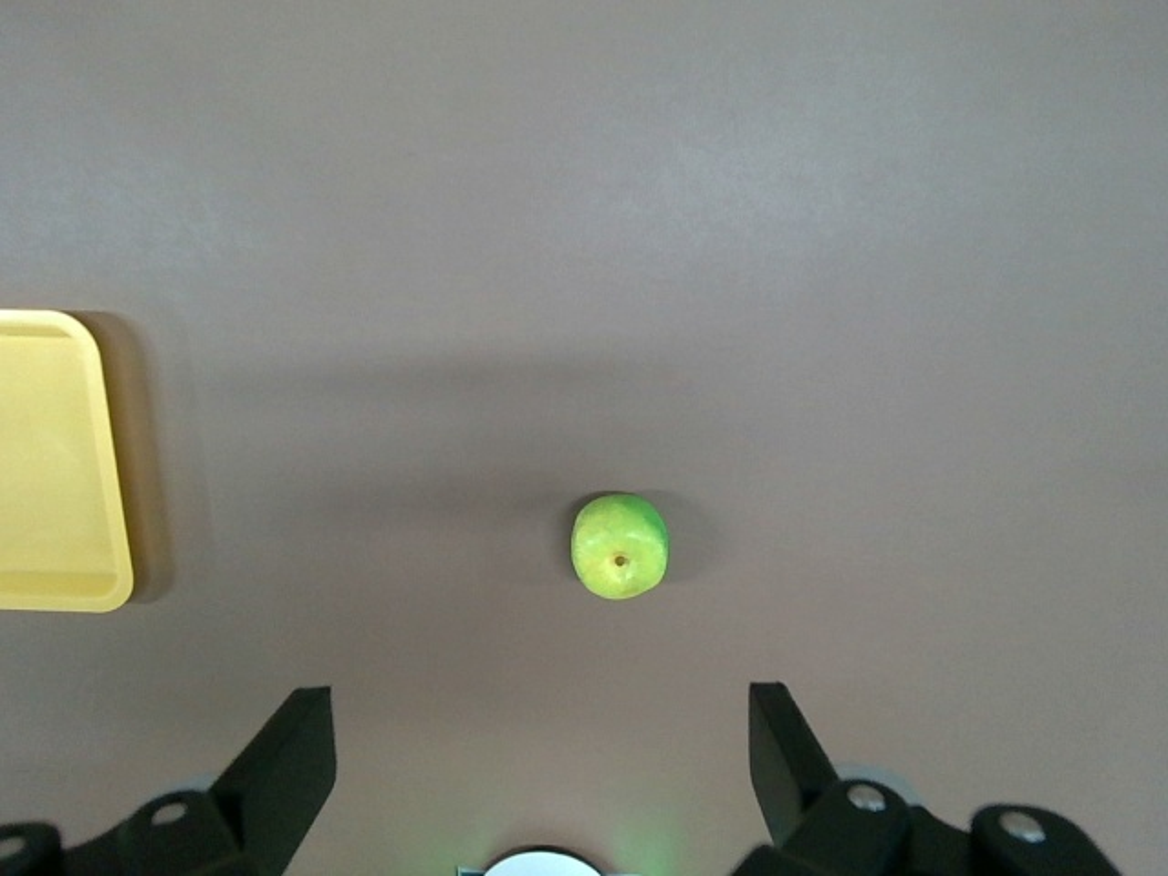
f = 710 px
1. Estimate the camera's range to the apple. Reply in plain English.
Its depth is about 539 mm.
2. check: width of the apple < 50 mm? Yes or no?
no
